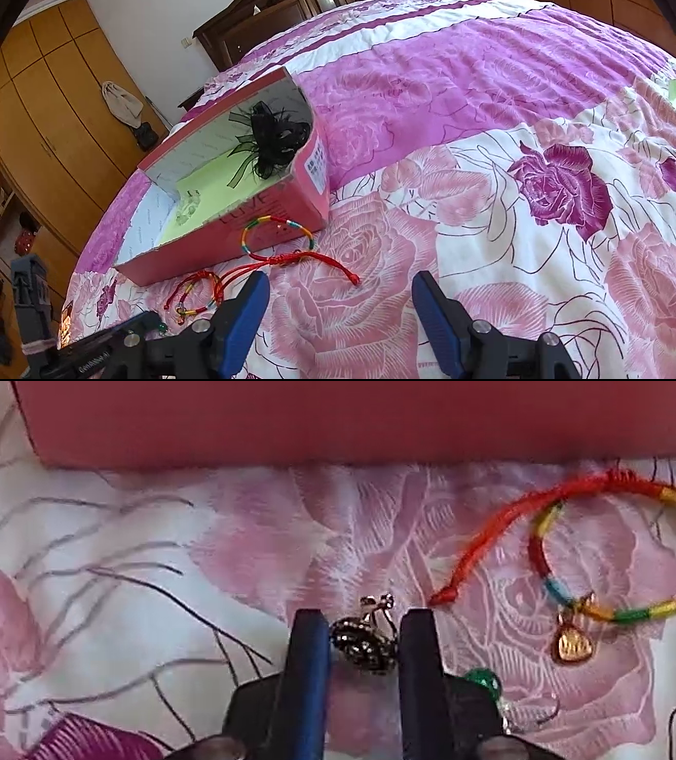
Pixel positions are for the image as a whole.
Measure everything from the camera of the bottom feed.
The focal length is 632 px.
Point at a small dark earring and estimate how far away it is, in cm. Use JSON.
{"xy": [362, 637], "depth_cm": 12.6}
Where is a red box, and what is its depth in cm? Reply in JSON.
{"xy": [402, 414], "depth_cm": 13.4}
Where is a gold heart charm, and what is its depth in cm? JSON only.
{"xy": [571, 646], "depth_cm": 13.6}
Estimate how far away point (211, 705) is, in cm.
11.2
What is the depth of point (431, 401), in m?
0.131
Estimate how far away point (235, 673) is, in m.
0.117
